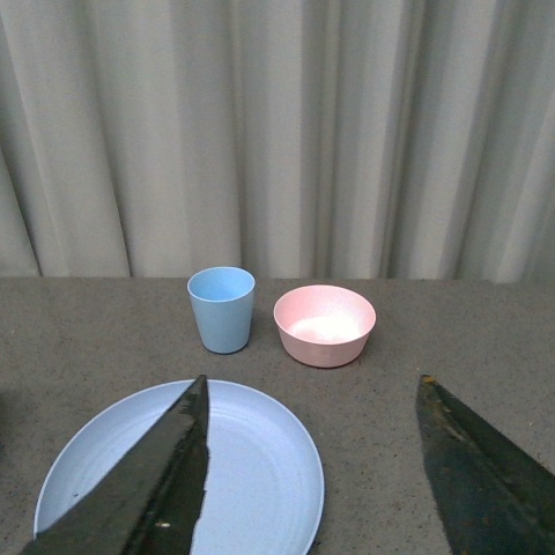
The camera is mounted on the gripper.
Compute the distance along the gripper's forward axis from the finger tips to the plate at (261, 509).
15.3 centimeters
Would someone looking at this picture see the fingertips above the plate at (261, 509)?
Yes
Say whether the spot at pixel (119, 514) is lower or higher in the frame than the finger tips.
Lower
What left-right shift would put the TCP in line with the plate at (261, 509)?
1.2 centimeters to the left
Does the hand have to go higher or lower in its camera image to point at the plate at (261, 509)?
Down
